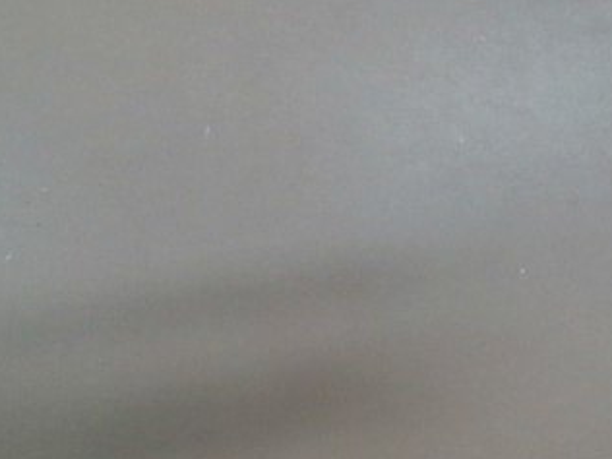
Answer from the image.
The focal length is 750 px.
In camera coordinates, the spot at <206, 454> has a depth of 0.617 metres.
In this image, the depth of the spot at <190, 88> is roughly 0.597 metres.
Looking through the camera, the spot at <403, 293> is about 0.585 metres away.
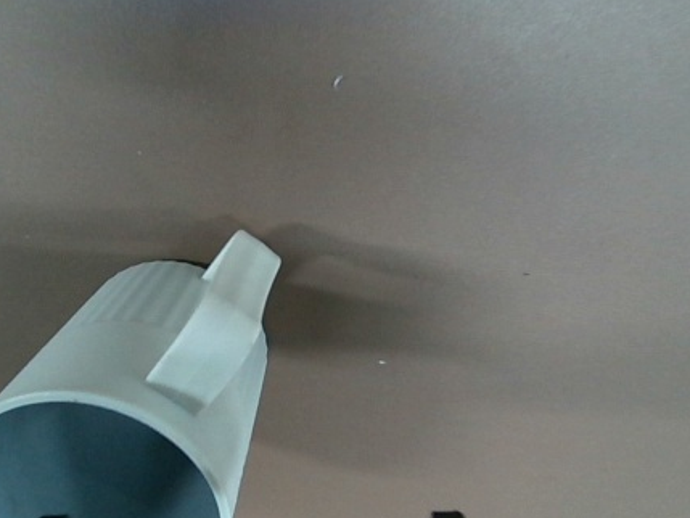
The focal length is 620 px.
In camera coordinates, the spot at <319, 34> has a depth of 0.215 metres.
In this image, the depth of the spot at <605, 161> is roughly 0.229 metres.
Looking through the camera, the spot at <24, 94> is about 0.225 metres away.
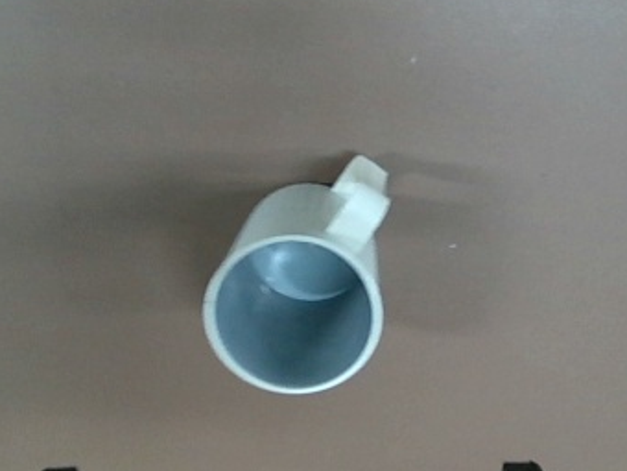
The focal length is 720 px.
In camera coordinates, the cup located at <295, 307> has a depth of 0.440 metres.
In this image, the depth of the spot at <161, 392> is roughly 0.483 metres.
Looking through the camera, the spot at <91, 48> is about 0.406 metres away.
